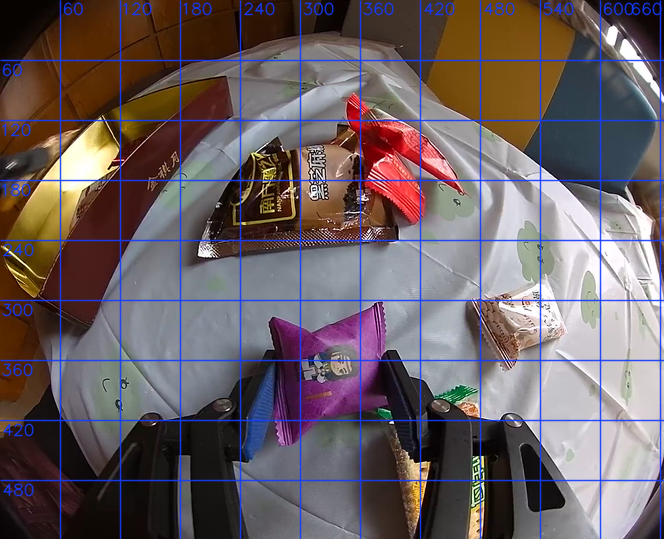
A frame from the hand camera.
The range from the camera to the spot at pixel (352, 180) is 14 cm.
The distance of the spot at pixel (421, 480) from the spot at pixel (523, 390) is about 9 cm.
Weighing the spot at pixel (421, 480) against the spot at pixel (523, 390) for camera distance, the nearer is the spot at pixel (421, 480).
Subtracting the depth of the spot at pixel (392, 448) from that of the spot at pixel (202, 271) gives 4 cm.
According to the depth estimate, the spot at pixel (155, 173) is 15 cm from the camera.
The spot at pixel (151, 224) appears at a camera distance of 16 cm.
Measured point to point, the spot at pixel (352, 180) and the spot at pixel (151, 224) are 16 cm apart.
